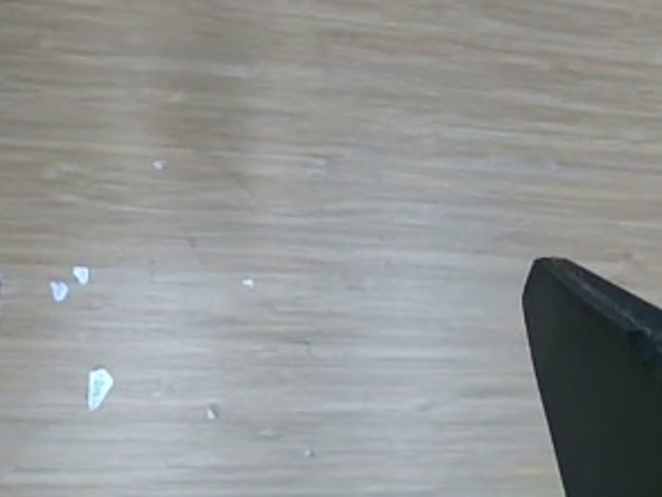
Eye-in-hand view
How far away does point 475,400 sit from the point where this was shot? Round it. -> 39 centimetres
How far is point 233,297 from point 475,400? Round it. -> 12 centimetres
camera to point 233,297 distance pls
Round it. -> 36 centimetres
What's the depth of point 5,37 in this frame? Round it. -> 32 centimetres
